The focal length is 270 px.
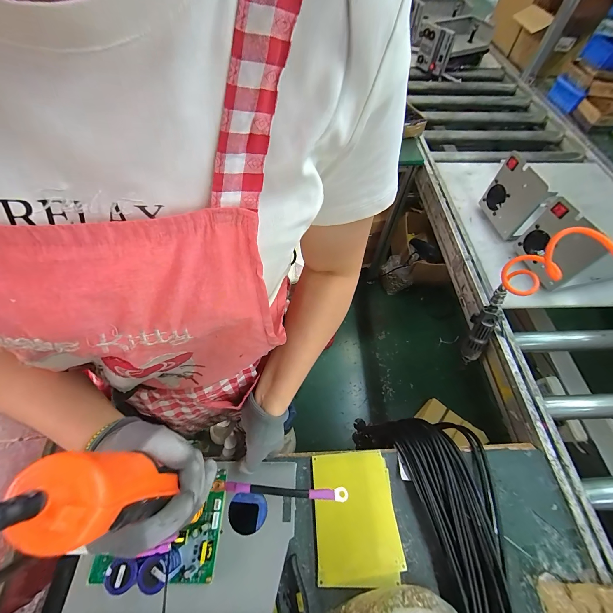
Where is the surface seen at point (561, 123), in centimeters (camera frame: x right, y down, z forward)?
(96.0, -68.8, 103.3)

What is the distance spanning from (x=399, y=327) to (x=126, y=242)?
144.5 centimetres

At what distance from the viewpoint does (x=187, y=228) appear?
0.166m

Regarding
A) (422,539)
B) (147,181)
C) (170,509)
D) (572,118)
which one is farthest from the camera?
(572,118)

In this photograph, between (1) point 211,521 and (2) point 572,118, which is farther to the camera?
(2) point 572,118

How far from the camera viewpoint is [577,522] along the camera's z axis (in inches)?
17.58

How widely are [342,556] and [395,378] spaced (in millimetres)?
955

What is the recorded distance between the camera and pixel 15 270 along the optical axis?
154 millimetres

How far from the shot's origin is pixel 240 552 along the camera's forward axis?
365mm

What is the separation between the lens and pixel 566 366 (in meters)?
0.813

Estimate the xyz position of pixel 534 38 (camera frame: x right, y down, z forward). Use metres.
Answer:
(0.959, -1.126, 1.151)

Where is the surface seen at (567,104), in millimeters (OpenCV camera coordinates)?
(963, -747, 1012)

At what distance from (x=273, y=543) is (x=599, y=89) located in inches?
64.54

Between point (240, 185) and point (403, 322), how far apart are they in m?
1.461

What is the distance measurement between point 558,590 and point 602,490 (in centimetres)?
20.2

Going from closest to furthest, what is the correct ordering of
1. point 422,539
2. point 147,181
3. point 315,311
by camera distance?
point 147,181
point 315,311
point 422,539

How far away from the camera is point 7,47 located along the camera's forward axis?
112mm

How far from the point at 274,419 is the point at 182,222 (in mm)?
290

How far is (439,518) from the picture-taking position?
434 mm

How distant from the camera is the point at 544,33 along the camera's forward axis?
3.573 ft

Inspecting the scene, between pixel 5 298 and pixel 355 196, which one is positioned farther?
pixel 355 196

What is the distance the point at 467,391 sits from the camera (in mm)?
1313

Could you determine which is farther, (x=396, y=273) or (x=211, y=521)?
(x=396, y=273)
